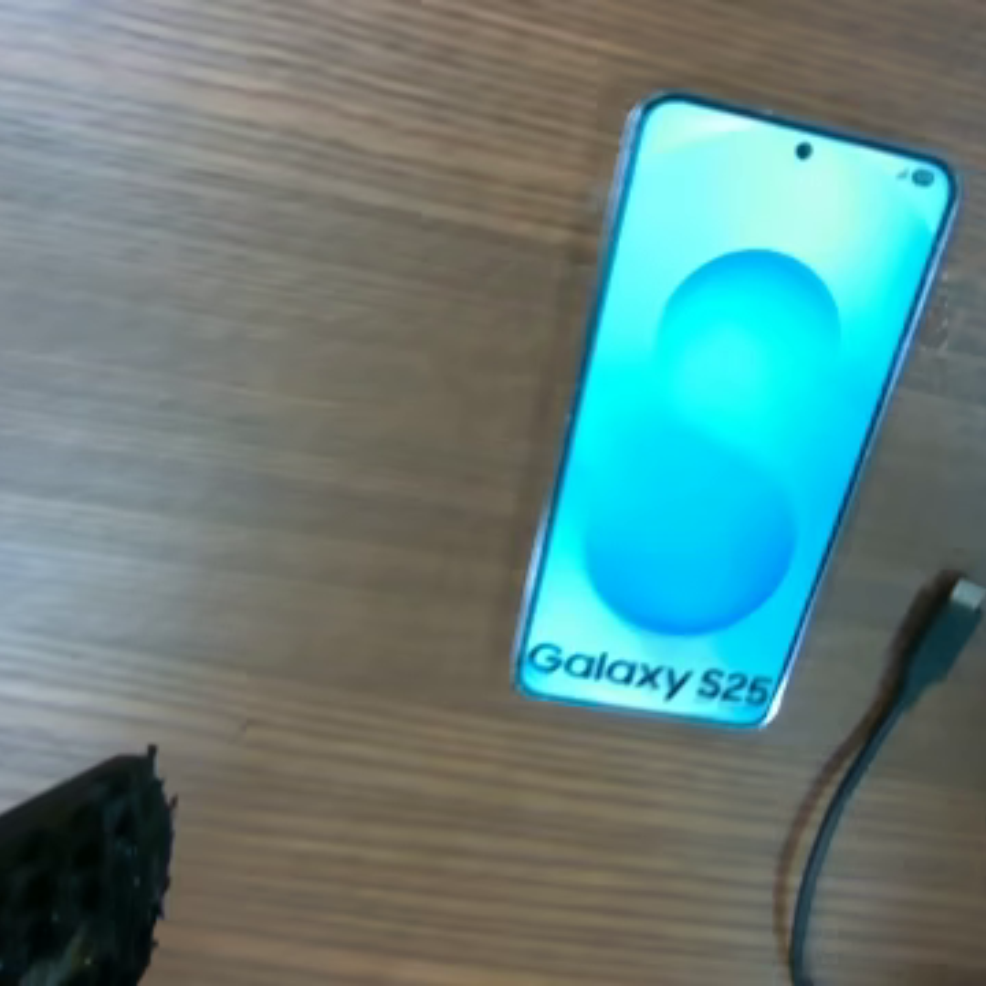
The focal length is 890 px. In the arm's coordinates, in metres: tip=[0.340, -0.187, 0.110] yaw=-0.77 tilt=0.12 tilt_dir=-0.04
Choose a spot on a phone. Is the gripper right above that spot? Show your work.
Phone: pixel (781, 217)
Going straight down, the gripper lands at: (550, 452)
Gap right in the picture ≈ 0.048 m
Gap up in the picture ≈ 0.052 m
Picture right, in the arm's axes = (cos(yaw), sin(yaw)) = (cos(-0.77), sin(-0.77)) = (0.718, -0.696)
Picture up, in the arm's axes = (-sin(yaw), cos(yaw)) = (0.696, 0.718)
Move = gap right × picture right + gap up × picture up = 0.048 × (0.718, -0.696) + 0.052 × (0.696, 0.718) = (0.071, 0.004) m
Goal = tip + move = (0.340, -0.187) + (0.071, 0.004) = (0.411, -0.183) m
Length of the move = √(0.071² + 0.004²) = 0.071 m
Lined up (within 0.02 m)? 0.071 ≥ 0.02, so no
